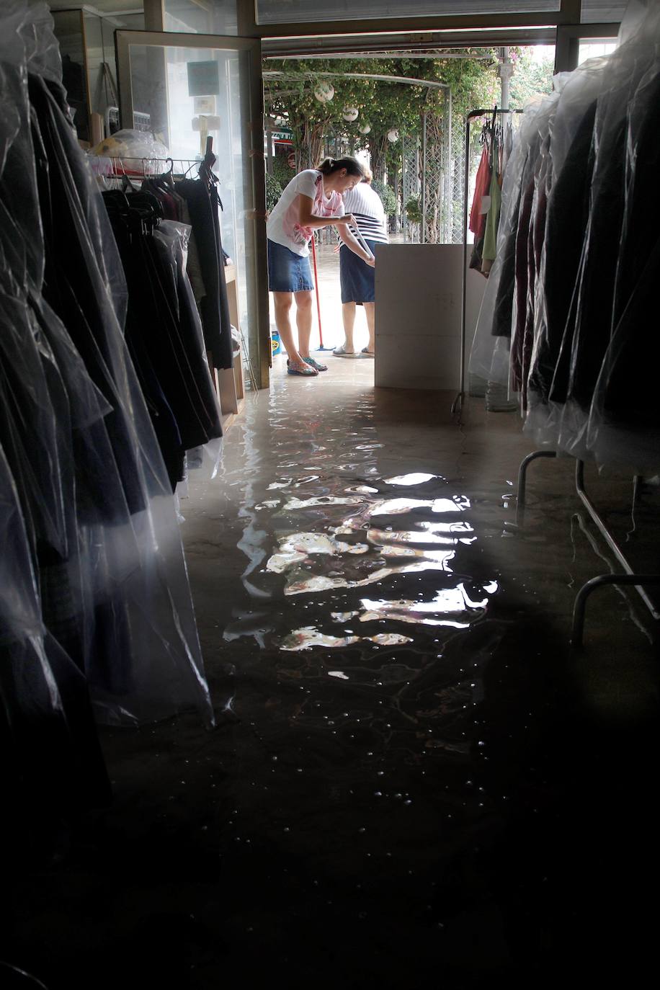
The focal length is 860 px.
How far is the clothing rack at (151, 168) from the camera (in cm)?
296.1
